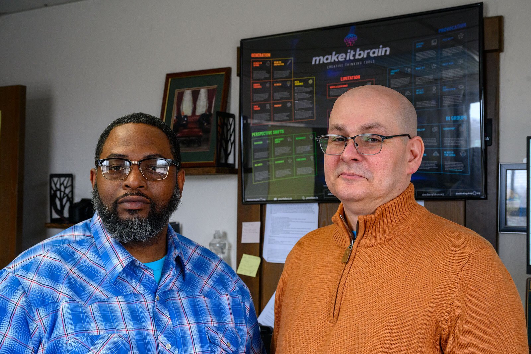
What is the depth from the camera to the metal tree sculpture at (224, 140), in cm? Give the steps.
Edge pixels: (225, 112), (225, 167)
Physical size across the view ≈ 30.4 cm
Apparent size = 167 - 112 = 55 px
Focal length ≈ 470 px
Depth = focal length · physical size / apparent size = 470 · 30.4 / 55 = 259.8 cm
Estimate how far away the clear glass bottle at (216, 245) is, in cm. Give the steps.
Edge pixels: (216, 230), (225, 260)
Physical size across the view ≈ 17.7 cm
Apparent size = √((225 - 216)² + (260 - 230)²) = 31 px
Depth = focal length · physical size / apparent size = 470 · 17.7 / 31 = 268.4 cm
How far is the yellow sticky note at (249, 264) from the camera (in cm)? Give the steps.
Edge pixels: (252, 255), (245, 275)
Physical size across the view ≈ 11.6 cm
Apparent size = √((252 - 245)² + (275 - 255)²) = 21 px
Depth = focal length · physical size / apparent size = 470 · 11.6 / 21 = 259.6 cm
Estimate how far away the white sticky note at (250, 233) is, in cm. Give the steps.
Edge pixels: (250, 221), (250, 243)
Physical size across the view ≈ 11.7 cm
Apparent size = 243 - 221 = 22 px
Depth = focal length · physical size / apparent size = 470 · 11.7 / 22 = 250.0 cm
